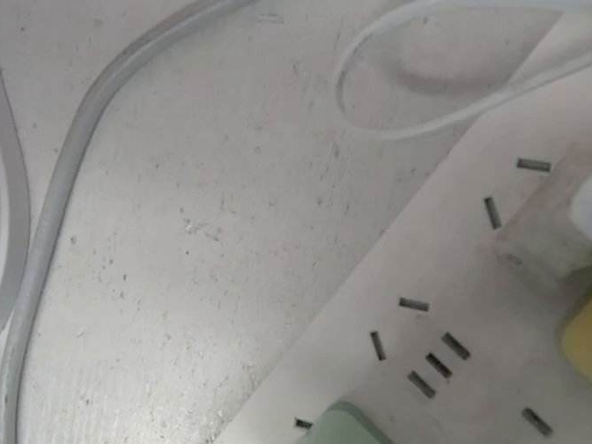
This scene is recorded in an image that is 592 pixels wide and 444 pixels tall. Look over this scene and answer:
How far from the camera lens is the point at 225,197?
0.183 metres

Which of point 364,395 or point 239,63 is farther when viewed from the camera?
point 239,63

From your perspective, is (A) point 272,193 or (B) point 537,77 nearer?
(B) point 537,77

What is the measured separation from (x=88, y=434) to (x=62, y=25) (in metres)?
0.129

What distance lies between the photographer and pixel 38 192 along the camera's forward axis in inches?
7.56

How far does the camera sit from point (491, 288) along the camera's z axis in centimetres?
15.7

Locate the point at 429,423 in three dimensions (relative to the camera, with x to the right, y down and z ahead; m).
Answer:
(0.033, 0.049, 0.159)

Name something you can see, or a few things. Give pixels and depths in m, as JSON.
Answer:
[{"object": "power strip", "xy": [484, 390], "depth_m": 0.156}]

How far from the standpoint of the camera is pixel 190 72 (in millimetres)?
186

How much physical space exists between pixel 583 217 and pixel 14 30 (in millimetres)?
176

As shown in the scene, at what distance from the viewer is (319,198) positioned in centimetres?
18.0

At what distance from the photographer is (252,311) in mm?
181

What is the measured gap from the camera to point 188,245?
18.4 centimetres

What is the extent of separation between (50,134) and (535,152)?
0.472 ft

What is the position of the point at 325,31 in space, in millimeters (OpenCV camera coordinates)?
(7, -51, 181)

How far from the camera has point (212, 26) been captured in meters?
0.185
